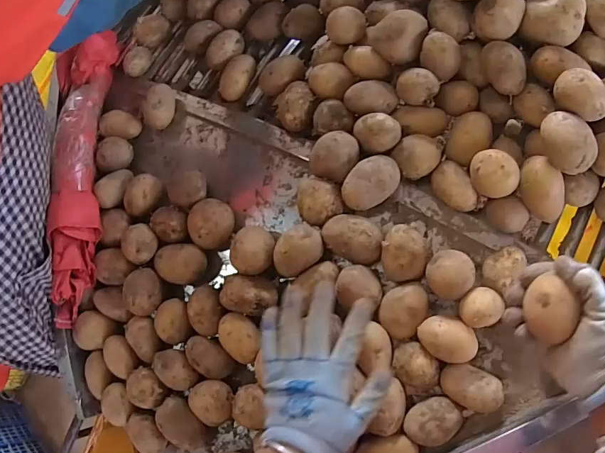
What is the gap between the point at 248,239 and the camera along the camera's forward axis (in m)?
0.453

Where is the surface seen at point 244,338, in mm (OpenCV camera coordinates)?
(-64, 115, 448)

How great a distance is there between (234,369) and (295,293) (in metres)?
0.146

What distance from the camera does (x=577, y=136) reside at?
1.145 feet

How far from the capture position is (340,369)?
36.0 centimetres

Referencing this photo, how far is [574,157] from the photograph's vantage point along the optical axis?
1.168ft

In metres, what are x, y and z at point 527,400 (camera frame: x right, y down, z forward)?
(0.236, 0.182, 0.390)

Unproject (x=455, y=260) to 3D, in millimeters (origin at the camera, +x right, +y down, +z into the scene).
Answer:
(148, 31, 406)

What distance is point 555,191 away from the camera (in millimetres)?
397

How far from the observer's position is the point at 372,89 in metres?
0.461

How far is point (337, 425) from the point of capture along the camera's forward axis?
342mm

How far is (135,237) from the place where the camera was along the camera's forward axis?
0.485m

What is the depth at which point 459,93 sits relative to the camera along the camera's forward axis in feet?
1.487
